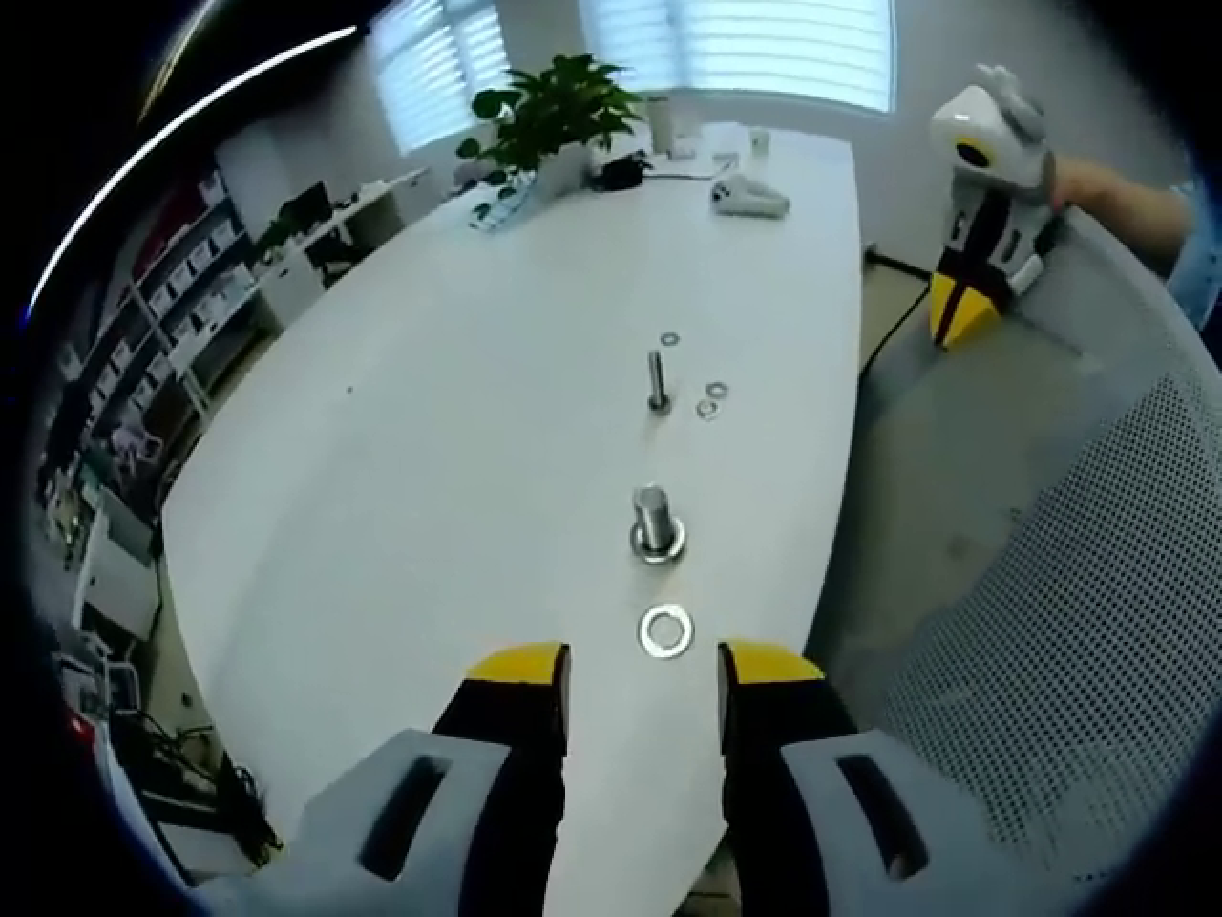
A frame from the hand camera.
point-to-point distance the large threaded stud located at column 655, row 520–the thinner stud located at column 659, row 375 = 0.13 m.
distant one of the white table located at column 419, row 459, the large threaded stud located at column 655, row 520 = The white table.
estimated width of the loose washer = 0.04 m.
